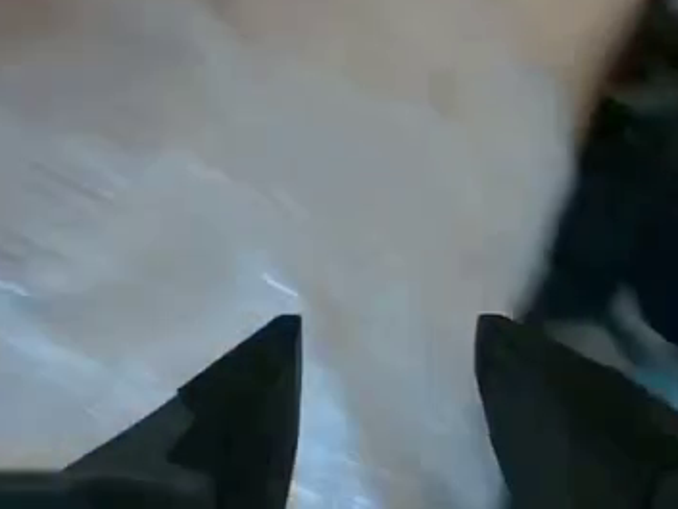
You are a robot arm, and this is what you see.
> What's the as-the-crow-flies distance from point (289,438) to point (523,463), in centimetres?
3.3
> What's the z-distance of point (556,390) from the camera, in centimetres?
7.7
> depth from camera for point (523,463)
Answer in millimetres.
87
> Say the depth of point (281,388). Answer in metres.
0.082
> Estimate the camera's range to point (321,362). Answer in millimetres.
243
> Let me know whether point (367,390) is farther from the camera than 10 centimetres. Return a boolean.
true
